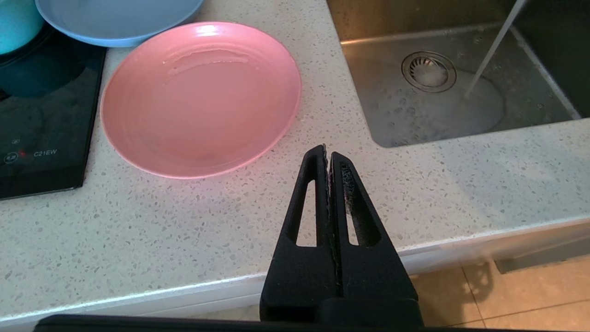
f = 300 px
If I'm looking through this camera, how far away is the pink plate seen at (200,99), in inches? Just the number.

13.4

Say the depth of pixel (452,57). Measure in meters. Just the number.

0.651

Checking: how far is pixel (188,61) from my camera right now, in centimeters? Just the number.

36.0

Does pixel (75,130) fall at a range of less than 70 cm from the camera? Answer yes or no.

Yes.

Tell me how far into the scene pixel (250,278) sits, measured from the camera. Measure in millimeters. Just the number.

251

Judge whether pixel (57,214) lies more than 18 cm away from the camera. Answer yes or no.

Yes.

